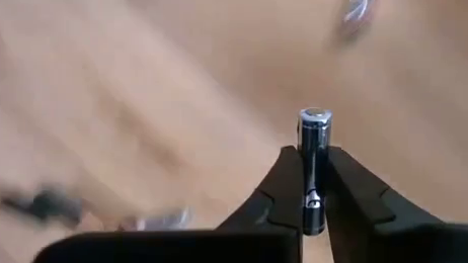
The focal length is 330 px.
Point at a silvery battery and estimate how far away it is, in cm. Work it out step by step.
Pixel: (314, 129)
Edges: (308, 235), (316, 109)
Apparent span = √((316 − 308)² + (235 − 109)²) = 126 px
Physical span ≈ 3.7 cm
Distance from the camera = focal length × physical span ÷ apparent span = 330 × 3.7 ÷ 126 = 9.7 cm
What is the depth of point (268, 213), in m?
0.063
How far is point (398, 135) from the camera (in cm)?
19.8
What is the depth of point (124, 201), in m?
0.202
